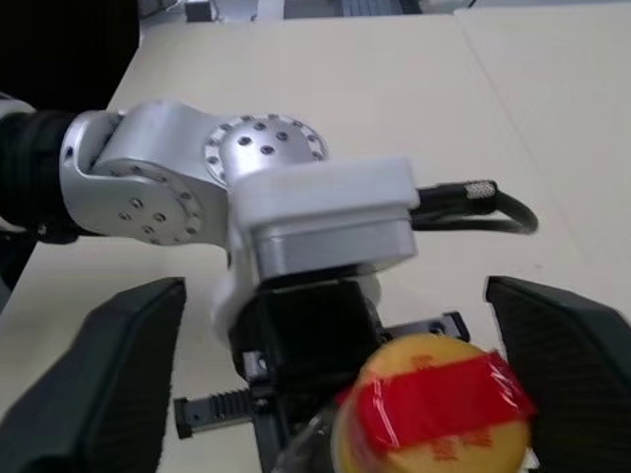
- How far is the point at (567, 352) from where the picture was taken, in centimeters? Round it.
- About 8 cm
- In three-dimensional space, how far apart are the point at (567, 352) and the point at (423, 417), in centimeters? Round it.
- About 2 cm
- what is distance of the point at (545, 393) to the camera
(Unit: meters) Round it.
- About 0.09 m
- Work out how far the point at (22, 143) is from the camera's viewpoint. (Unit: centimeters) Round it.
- About 23 cm
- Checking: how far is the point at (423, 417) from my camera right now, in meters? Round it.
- About 0.08 m
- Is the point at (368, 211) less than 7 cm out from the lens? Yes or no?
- No
